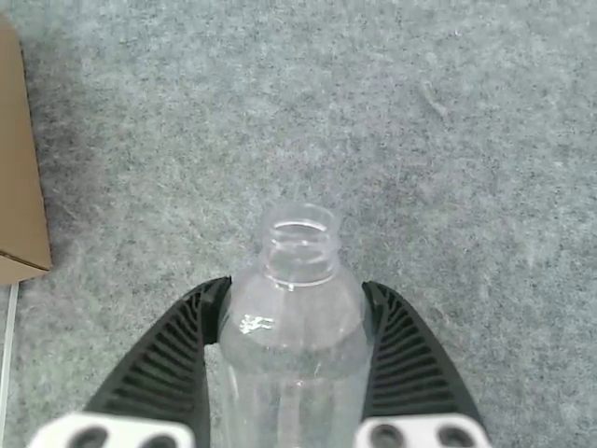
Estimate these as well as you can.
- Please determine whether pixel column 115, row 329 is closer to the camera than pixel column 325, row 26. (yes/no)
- yes
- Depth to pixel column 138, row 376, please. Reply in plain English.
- By my estimate, pixel column 138, row 376 is 9.0 centimeters from the camera.
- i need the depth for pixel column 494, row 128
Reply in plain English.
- The camera's distance to pixel column 494, row 128 comes out to 26.1 centimeters.
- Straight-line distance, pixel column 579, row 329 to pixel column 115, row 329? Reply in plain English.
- The distance from pixel column 579, row 329 to pixel column 115, row 329 is 23.5 centimeters.
